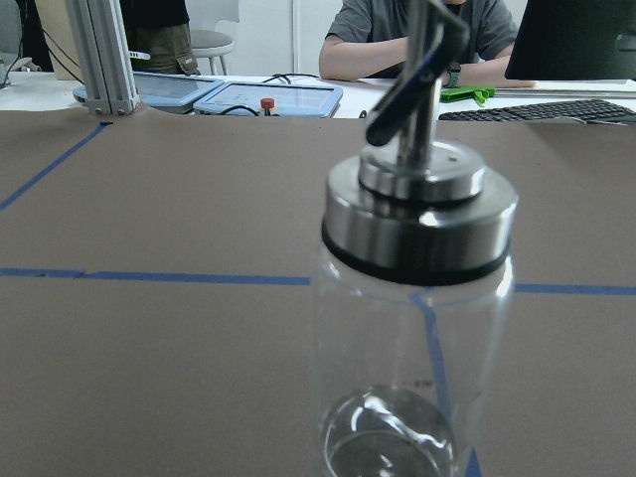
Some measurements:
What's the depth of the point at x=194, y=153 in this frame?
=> 57.0 centimetres
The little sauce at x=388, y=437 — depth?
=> 16.8 centimetres
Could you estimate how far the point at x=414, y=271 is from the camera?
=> 12.9 centimetres
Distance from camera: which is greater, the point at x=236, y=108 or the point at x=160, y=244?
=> the point at x=236, y=108
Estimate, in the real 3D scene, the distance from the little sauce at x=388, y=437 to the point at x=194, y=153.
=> 47.5 centimetres
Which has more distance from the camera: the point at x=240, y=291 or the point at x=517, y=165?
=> the point at x=517, y=165
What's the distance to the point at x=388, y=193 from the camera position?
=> 12.8 centimetres
